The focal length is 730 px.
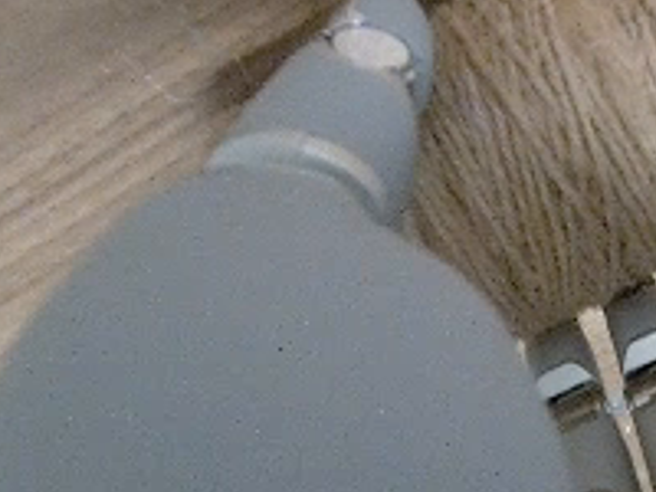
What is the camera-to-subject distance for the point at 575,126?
0.12 metres

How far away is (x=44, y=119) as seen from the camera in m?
0.19

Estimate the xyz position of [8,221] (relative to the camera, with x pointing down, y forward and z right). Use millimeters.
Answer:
(-4, 205, -68)

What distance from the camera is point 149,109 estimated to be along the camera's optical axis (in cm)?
18.5

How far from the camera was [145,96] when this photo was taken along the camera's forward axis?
0.600 feet

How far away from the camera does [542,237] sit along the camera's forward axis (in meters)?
0.13

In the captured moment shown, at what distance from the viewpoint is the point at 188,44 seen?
0.17m

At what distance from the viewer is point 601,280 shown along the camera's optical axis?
5.21 inches

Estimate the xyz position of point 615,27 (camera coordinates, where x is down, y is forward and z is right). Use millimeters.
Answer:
(-36, 123, 50)

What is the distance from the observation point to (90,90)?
181 mm

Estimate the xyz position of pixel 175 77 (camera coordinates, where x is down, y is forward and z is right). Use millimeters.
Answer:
(-33, 180, -29)

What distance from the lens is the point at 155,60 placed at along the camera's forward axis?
0.18 metres
